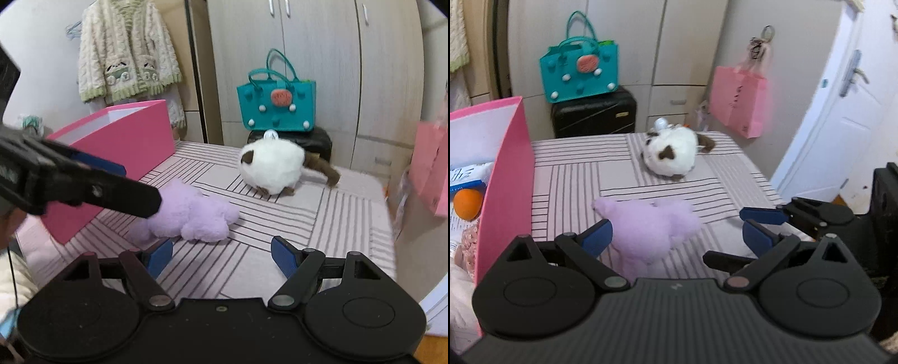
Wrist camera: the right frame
the teal bag at (580, 67) to the striped table at (624, 176) dist (m)	0.557
farther item, the striped table at (624, 176) vs the white door at (842, 112)	white door
farther from viewpoint the pink box at (506, 179) vs the teal bag at (580, 67)	teal bag
farther from lens, the black suitcase at (594, 117) or the purple plush toy at (649, 227)	black suitcase
depth to the pink bag at (738, 104) (m)	0.852
range point (546, 55) to the pink bag at (738, 104) (m)	0.808
farther from lens, point (767, 230) or point (839, 122)	point (839, 122)
